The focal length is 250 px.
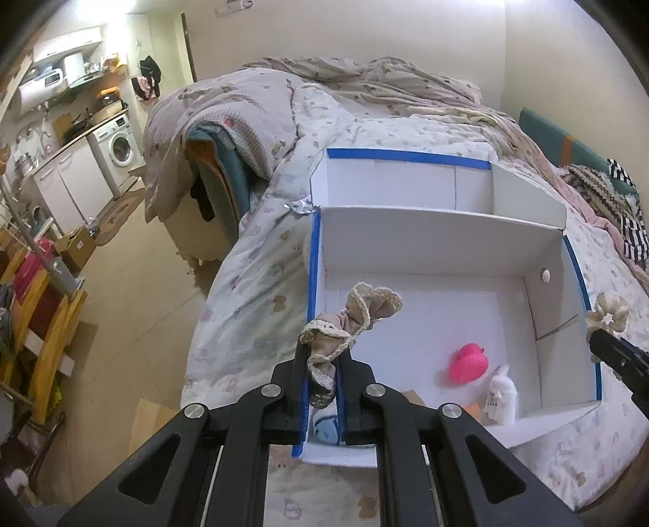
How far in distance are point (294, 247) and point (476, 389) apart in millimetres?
359

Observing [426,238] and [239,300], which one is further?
[239,300]

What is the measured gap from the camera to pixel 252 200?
54.7 cm

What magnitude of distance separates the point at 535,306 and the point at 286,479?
41.1cm

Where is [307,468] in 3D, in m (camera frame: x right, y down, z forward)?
(-0.015, 0.210, 0.215)

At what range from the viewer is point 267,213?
1.557ft

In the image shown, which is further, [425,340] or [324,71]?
[324,71]

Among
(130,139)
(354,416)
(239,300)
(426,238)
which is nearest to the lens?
(354,416)

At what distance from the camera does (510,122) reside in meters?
0.704

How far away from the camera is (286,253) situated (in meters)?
0.420

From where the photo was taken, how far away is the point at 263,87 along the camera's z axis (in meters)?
0.652

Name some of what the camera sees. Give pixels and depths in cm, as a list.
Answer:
- beige scrunchie (349, 320): 11.5 cm
- small white bottle (501, 399): 20.7 cm
- pink duck (469, 363): 23.2 cm
- box (442, 227): 24.8 cm

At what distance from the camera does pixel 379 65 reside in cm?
99.5

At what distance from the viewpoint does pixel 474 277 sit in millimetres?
324

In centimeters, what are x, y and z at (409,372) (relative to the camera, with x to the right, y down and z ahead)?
(10.5, 11.5, 27.0)

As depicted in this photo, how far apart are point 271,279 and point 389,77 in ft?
4.301

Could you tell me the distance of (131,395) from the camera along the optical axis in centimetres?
69.8

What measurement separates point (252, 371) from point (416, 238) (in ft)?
0.846
